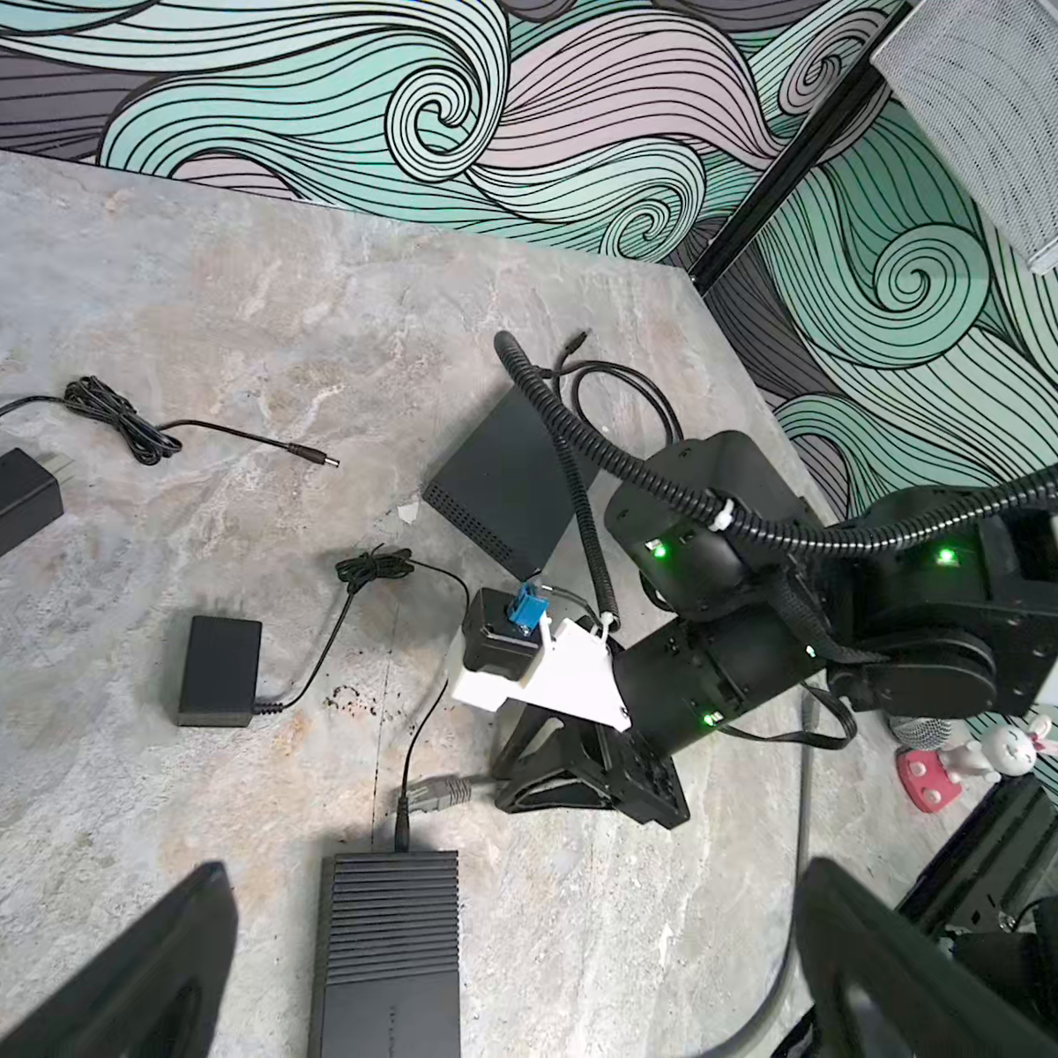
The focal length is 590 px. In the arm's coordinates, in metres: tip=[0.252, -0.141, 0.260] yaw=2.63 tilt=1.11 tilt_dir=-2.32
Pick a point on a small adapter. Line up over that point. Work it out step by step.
Small adapter: pixel (1, 504)
Where the gripper would land: (275, 945)
Gap right in the picture ≈ -0.167 m
Gap up in the picture ≈ 0.167 m
Picture right, in the arm's axes = (cos(yaw), sin(yaw)) = (cos(2.63), sin(2.63)) = (-0.872, 0.490)
Picture up, in the arm's axes = (-sin(yaw), cos(yaw)) = (-0.490, -0.872)
Move = gap right * picture right + gap up * picture up = -0.167 * (-0.872, 0.490) + 0.167 * (-0.490, -0.872) = (0.064, -0.227) m
Goal = tip + move = (0.252, -0.141) + (0.064, -0.227) = (0.316, -0.368) m
Distance to move = sqrt(0.064^2 + (-0.227)^2) = 0.236 m
Already lined up (within 0.02 m)? 0.236 >= 0.02, so no
